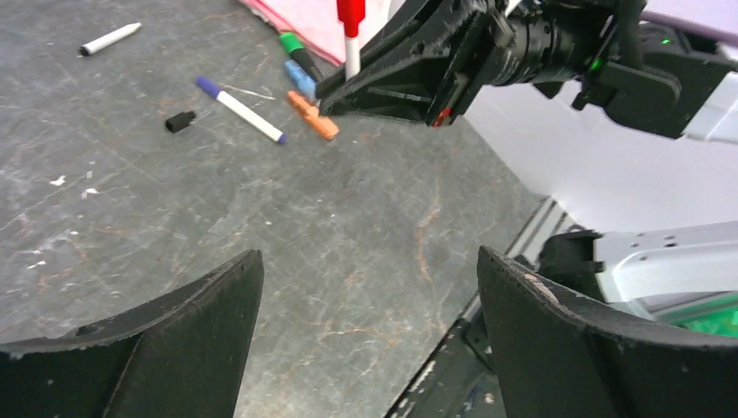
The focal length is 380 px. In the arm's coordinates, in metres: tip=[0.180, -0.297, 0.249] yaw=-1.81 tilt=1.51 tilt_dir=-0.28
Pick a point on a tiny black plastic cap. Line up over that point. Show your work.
Tiny black plastic cap: pixel (177, 122)
Going straight down, the gripper lands at: (238, 373)
Offset right in the image ≈ -0.112 m
Offset up in the image ≈ 0.236 m
Image right, in the arm's axes = (cos(yaw), sin(yaw)) = (cos(-1.81), sin(-1.81)) = (-0.237, -0.972)
Image up, in the arm's axes = (-sin(yaw), cos(yaw)) = (0.972, -0.237)
Move = offset right × image right + offset up × image up = -0.112 × (-0.237, -0.972) + 0.236 × (0.972, -0.237) = (0.256, 0.053) m
Target = tip + move = (0.180, -0.297) + (0.256, 0.053) = (0.436, -0.244) m
Distance to move = √(0.256² + 0.053²) = 0.261 m
Already lined up (within 0.02 m)? 0.261 ≥ 0.02, so no
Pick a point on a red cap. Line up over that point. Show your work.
Red cap: pixel (352, 19)
Going straight down, the gripper lands at: (238, 373)
Offset right in the image ≈ -0.019 m (measured in the arm's xy plane; from this camera angle, the point appears right of the landing spot)
Offset up in the image ≈ 0.140 m
Image right, in the arm's axes = (cos(yaw), sin(yaw)) = (cos(-1.81), sin(-1.81)) = (-0.237, -0.972)
Image up, in the arm's axes = (-sin(yaw), cos(yaw)) = (0.972, -0.237)
Move = offset right × image right + offset up × image up = -0.019 × (-0.237, -0.972) + 0.140 × (0.972, -0.237) = (0.141, -0.015) m
Target = tip + move = (0.180, -0.297) + (0.141, -0.015) = (0.321, -0.312) m
Distance to move = √(0.141² + (-0.015)²) = 0.142 m
Already lined up (within 0.02 m)? 0.142 ≥ 0.02, so no
